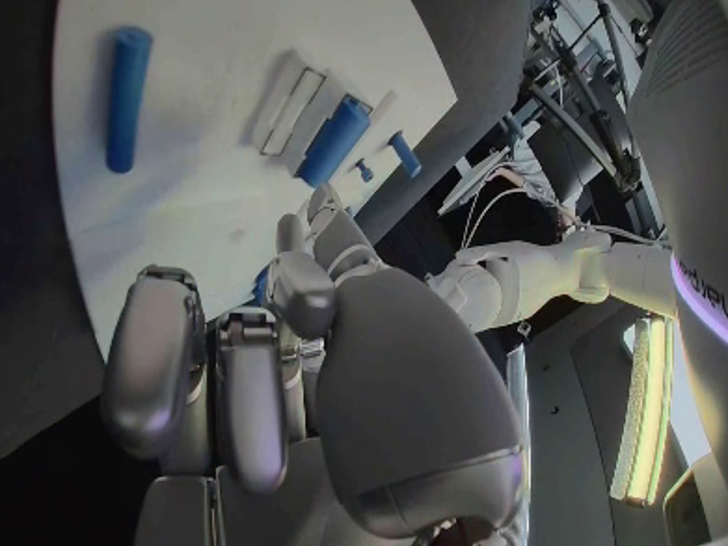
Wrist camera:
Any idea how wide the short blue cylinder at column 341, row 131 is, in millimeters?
My estimate is 23 millimeters.
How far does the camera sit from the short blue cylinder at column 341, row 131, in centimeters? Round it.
Maybe 15 centimeters.
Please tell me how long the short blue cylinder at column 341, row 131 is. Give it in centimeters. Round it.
I make the short blue cylinder at column 341, row 131 about 6 centimeters.
